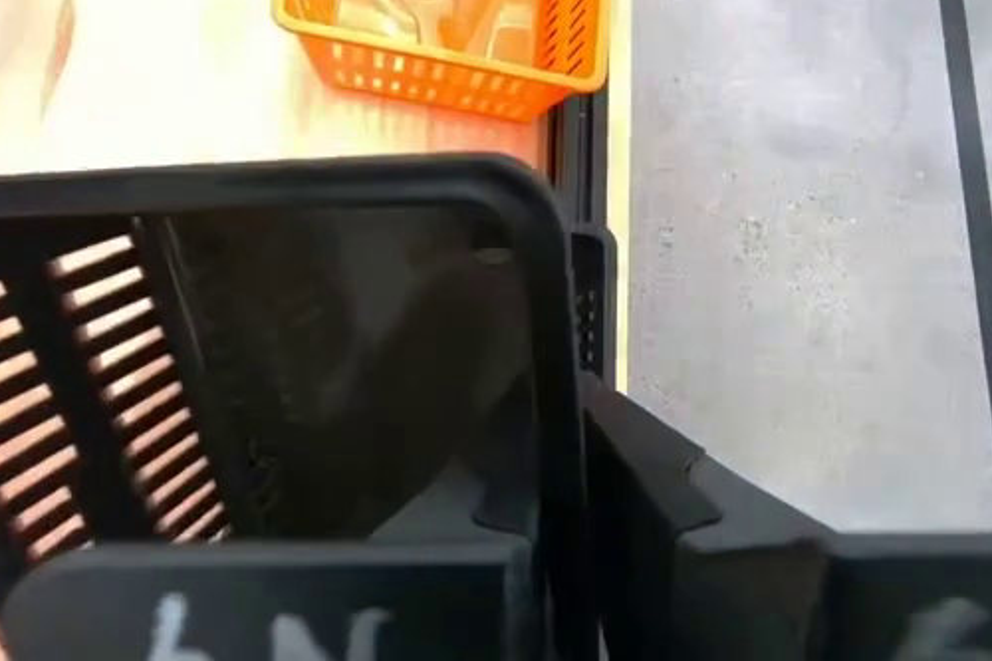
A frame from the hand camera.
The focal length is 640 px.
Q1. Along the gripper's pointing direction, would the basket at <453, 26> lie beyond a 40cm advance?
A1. No.

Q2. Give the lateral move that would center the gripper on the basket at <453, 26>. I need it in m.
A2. 0.030 left

